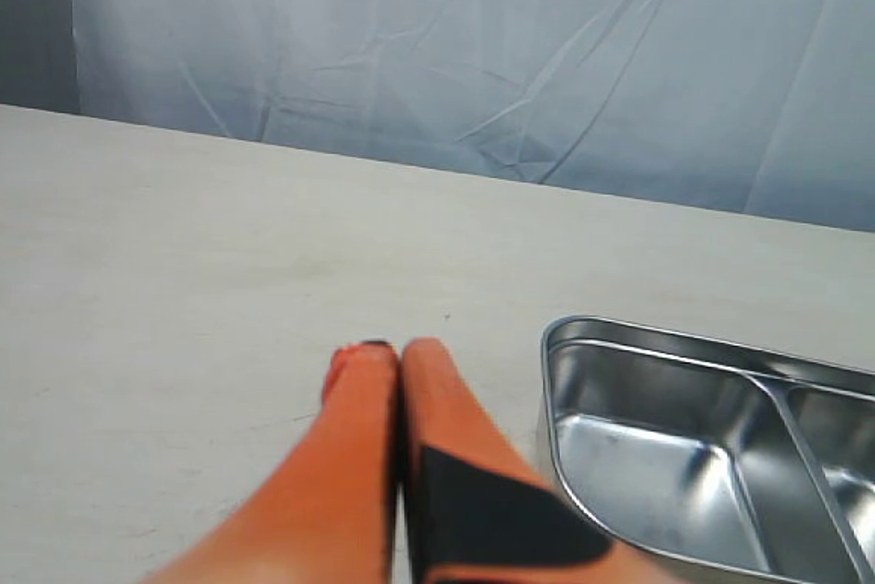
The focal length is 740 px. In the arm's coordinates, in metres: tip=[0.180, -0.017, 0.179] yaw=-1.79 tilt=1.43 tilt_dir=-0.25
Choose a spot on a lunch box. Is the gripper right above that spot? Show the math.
Lunch box: pixel (663, 476)
Where the gripper would land: below the image
Offset right in the image ≈ 0.186 m
Offset up in the image ≈ 0.186 m
Image right, in the arm's axes = (cos(yaw), sin(yaw)) = (cos(-1.79), sin(-1.79)) = (-0.217, -0.976)
Image up, in the arm's axes = (-sin(yaw), cos(yaw)) = (0.976, -0.217)
Move = offset right × image right + offset up × image up = 0.186 × (-0.217, -0.976) + 0.186 × (0.976, -0.217) = (0.141, -0.222) m
Target = tip + move = (0.180, -0.017) + (0.141, -0.222) = (0.321, -0.239) m
Length of the move = √(0.141² + (-0.222)²) = 0.263 m
Lined up (within 0.02 m)? 0.263 ≥ 0.02, so no
